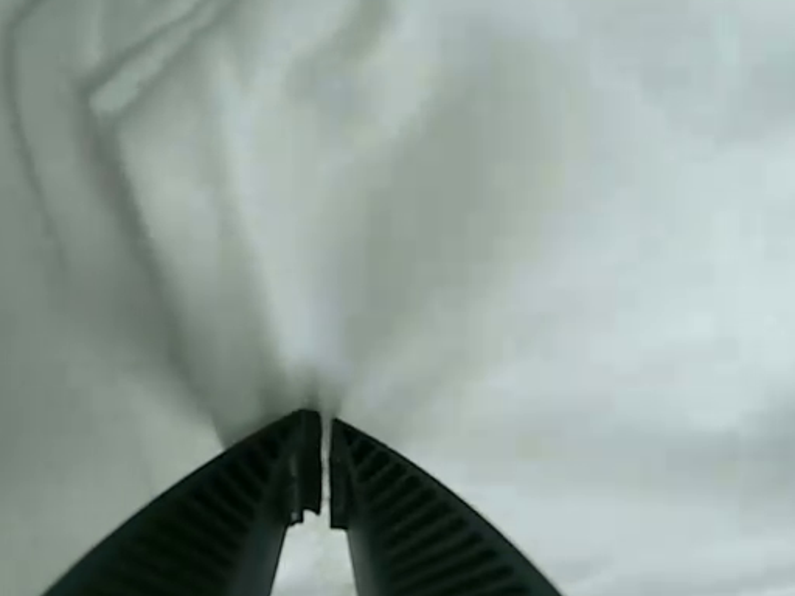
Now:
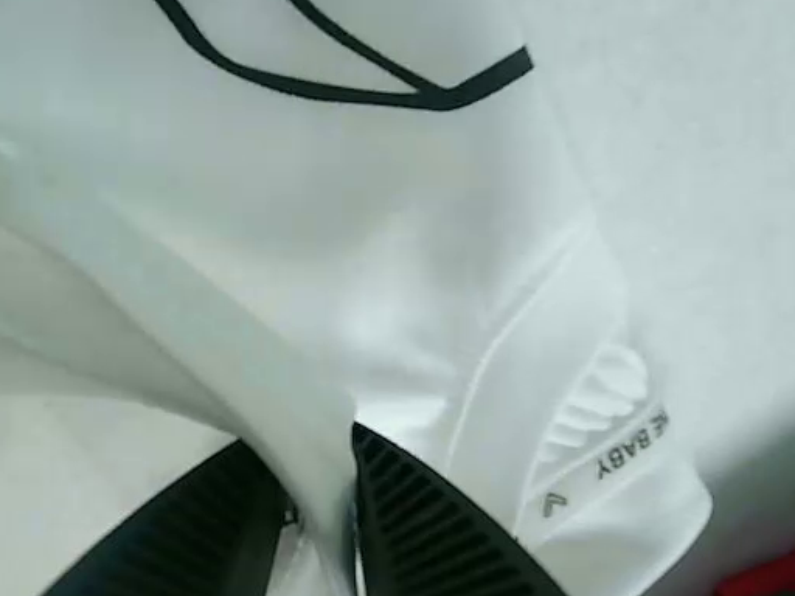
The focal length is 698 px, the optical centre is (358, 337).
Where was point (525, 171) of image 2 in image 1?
out of view
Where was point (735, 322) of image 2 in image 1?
out of view
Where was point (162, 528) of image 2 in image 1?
on the gripper
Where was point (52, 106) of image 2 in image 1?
out of view
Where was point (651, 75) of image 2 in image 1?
out of view
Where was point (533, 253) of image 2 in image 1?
out of view
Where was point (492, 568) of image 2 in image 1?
on the gripper
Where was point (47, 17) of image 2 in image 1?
out of view
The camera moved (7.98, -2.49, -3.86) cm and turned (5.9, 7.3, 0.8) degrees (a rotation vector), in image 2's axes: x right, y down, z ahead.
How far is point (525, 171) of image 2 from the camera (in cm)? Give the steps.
In image 1: out of view, so can't triangulate
Depth by eye ≈ 14.8 cm
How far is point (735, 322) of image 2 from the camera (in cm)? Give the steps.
In image 1: out of view, so can't triangulate
Depth by eye ≈ 16.8 cm
